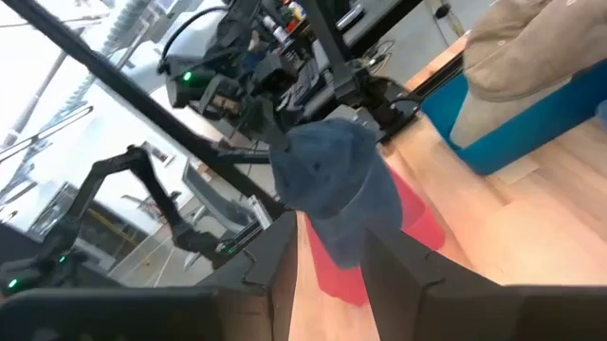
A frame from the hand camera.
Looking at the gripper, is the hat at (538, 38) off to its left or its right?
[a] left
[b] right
b
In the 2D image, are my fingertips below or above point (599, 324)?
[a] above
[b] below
a
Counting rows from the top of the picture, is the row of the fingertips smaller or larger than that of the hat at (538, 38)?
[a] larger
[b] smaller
a
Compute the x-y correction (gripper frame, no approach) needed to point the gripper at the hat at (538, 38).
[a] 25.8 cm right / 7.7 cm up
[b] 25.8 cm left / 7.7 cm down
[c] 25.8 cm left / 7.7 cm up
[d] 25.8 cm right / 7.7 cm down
a
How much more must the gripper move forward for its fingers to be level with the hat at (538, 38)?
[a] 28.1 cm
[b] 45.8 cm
a
